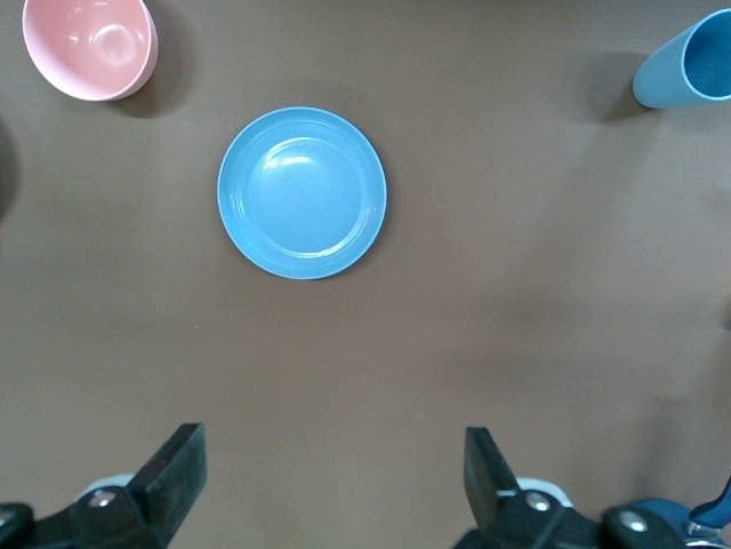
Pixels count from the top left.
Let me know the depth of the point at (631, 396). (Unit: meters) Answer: 0.578
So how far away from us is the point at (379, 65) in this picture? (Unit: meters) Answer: 0.511
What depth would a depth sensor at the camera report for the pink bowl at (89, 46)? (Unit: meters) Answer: 0.505
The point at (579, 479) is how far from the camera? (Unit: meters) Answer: 0.602
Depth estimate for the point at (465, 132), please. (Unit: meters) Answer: 0.523
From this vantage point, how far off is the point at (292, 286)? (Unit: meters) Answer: 0.562
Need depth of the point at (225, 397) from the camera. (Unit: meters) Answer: 0.592
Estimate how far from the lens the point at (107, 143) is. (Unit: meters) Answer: 0.535
